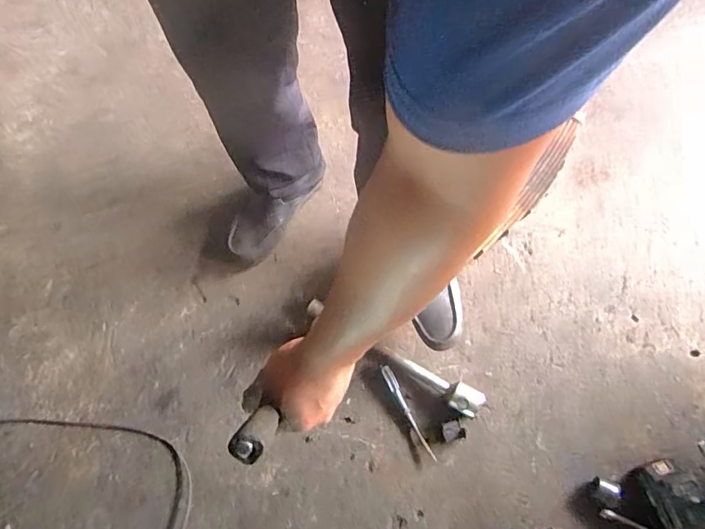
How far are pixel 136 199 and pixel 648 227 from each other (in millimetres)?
1223

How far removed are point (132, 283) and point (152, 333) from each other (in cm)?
12.7

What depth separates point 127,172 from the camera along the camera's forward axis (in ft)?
3.97

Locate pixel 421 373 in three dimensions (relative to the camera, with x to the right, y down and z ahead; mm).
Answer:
(141, 223, 971)

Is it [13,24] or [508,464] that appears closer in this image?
[508,464]

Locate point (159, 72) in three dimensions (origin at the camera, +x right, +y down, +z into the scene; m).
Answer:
(-0.506, -0.506, 1.310)

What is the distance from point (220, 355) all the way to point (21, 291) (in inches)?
18.83

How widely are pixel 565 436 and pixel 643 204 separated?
59.7cm

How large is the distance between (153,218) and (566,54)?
1.13 m

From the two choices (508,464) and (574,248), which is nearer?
(508,464)

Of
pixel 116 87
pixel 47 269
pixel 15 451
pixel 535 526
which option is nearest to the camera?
pixel 535 526

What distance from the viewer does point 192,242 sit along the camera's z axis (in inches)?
44.47

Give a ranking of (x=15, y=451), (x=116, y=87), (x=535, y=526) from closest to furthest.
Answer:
(x=535, y=526), (x=15, y=451), (x=116, y=87)

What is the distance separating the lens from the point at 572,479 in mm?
913

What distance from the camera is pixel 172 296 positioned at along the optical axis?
3.558 feet

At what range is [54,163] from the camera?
3.964 ft

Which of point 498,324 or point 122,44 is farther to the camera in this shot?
point 122,44

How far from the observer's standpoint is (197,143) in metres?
1.23

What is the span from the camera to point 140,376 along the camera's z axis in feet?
3.36

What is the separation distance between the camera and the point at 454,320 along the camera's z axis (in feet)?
2.97

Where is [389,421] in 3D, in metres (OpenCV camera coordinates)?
(0.077, 0.321, 0.977)

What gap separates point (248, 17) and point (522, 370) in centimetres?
81.4

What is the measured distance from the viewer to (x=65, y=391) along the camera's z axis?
102.3 centimetres
